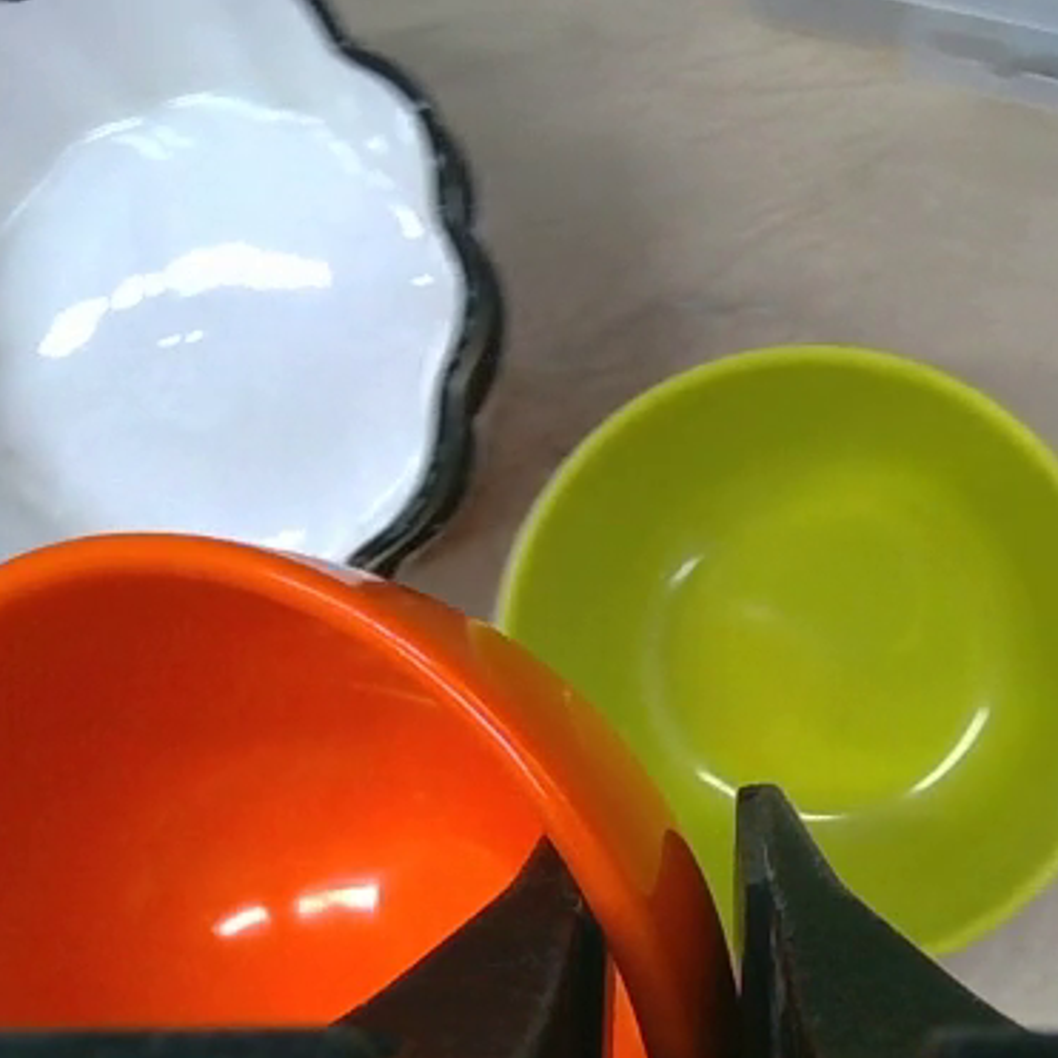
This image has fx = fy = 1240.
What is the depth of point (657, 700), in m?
0.264
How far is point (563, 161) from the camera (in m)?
0.290
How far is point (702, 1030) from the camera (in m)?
0.109
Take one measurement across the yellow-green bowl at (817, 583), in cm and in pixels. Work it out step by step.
Actual span: about 11.2 cm
Opposite edges: (661, 387), (1042, 889)
Apparent span = sqrt((1042 - 661)^2 + (889 - 387)^2) = 630 px
